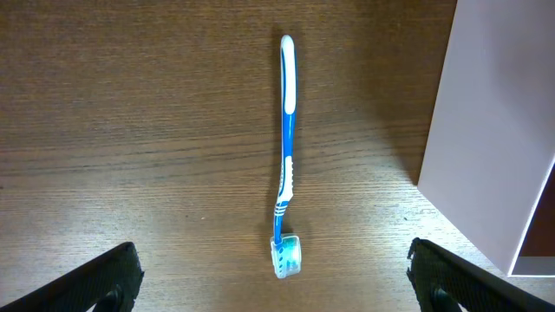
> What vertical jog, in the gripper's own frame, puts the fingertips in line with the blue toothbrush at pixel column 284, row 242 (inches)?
3.7 in down.
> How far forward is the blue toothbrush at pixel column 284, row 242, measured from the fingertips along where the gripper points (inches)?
Approximately 4.2 in.
